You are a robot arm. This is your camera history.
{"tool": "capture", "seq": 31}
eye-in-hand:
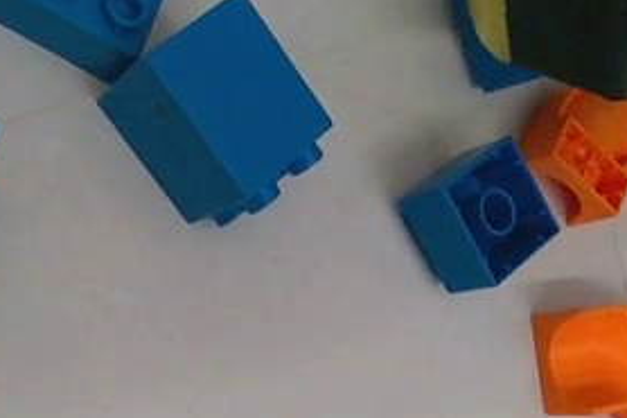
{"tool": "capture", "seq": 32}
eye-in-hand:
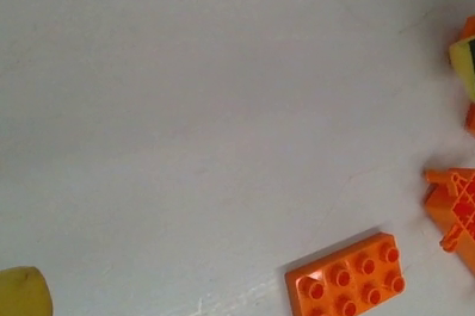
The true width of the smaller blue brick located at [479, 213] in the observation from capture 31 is 3.8cm.
